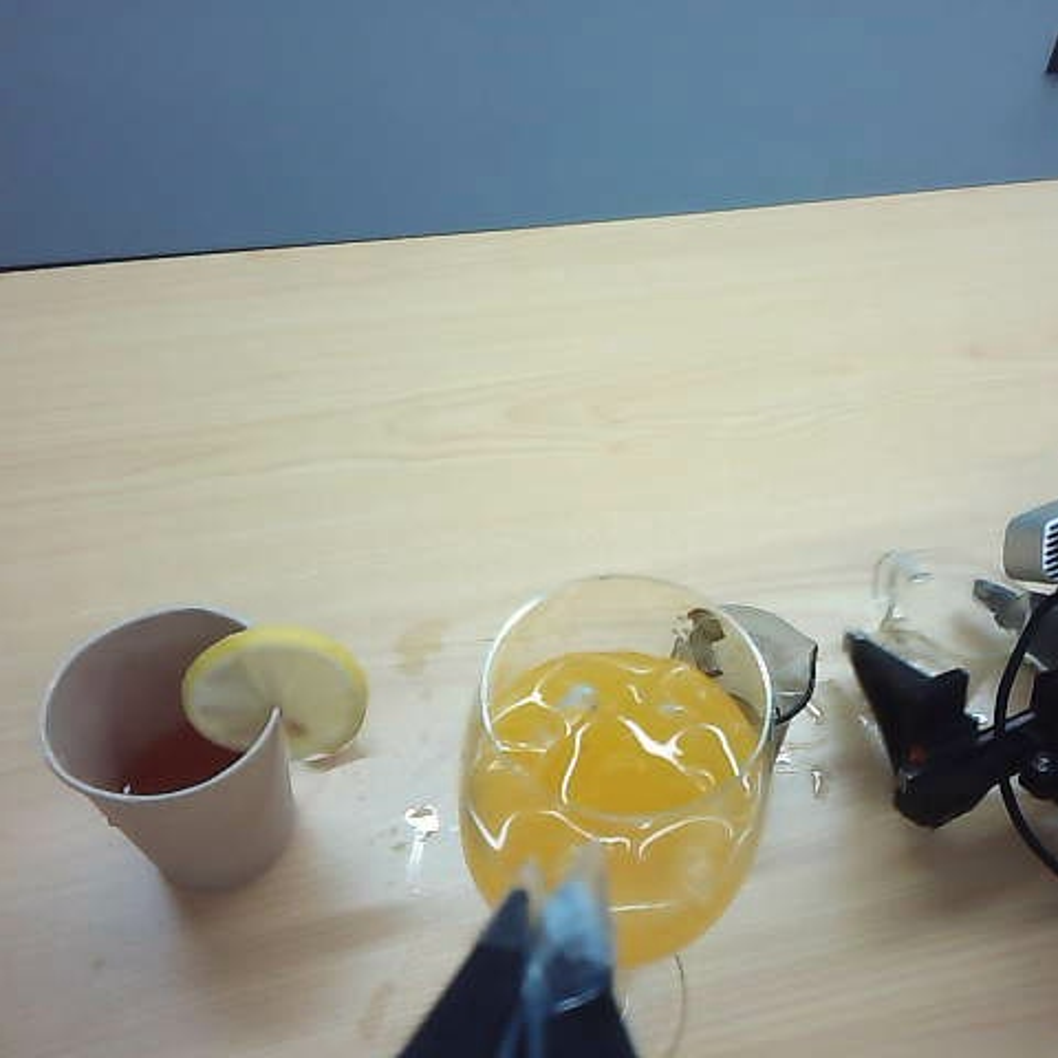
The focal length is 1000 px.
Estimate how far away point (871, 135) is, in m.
2.029
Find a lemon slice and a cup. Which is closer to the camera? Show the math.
Lemon slice: at (276, 691), depth ≈ 33.1 cm
Cup: at (931, 602), depth ≈ 50.6 cm
Comparison: 33.1 < 50.6
Closer: lemon slice
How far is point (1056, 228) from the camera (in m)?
0.767
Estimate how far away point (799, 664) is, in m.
0.398
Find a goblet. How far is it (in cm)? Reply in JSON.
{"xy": [618, 761], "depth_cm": 24.1}
